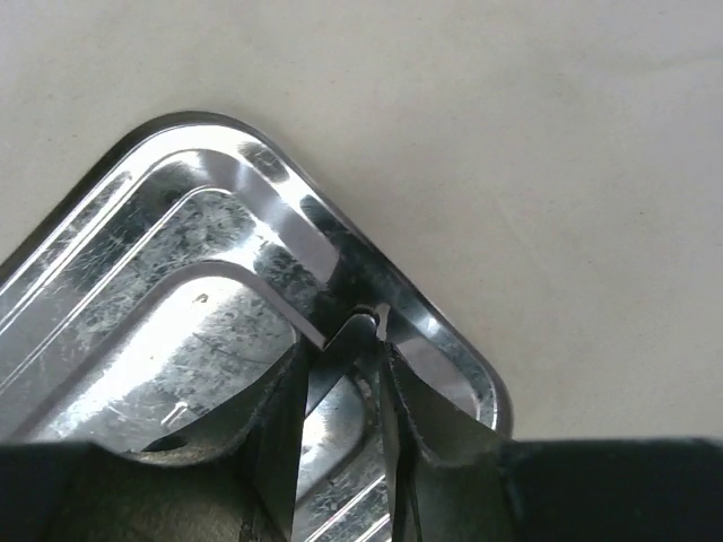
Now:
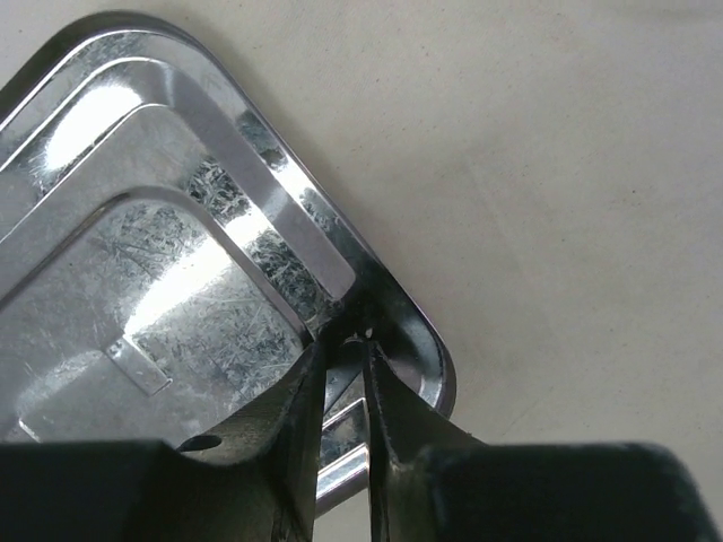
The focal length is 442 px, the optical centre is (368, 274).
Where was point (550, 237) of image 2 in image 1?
[578, 260]
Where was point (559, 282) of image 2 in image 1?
[590, 299]
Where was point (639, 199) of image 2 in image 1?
[646, 218]
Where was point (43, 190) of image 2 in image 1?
[102, 277]
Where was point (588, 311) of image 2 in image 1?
[617, 320]
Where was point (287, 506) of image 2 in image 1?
on the gripper
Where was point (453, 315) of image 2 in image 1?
[502, 342]
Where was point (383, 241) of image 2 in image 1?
[434, 283]
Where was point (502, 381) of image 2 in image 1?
[551, 395]
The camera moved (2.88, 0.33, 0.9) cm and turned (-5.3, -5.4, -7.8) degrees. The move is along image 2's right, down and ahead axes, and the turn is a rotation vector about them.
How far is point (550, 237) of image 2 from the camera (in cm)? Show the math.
Match in image 1: (578, 260)
Lens distortion: small
With the camera's turn undone = (578, 260) rotated by (5.3, 5.4, 7.8) degrees = (635, 250)
Parallax in x = 635 - 550 = 85 px
Pixels from centre = 635 - 368 = 267 px
Depth = (focal length * move right - pixels from centre * move ahead) / parallax = (442 * 2.88 - 267 * 0.9) / 85 = (1272.96 - 240.3) / 85 = 1032.66 / 85 = 12.1 cm
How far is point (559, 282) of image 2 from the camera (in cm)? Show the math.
Match in image 1: (590, 299)
Lens distortion: small
With the camera's turn undone = (590, 299) rotated by (5.3, 5.4, 7.8) degrees = (641, 293)
Parallax in x = 641 - 559 = 82 px
Pixels from centre = 641 - 368 = 273 px
Depth = (focal length * move right - pixels from centre * move ahead) / parallax = (442 * 2.88 - 273 * 0.9) / 82 = (1272.96 - 245.7) / 82 = 1027.26 / 82 = 12.5 cm
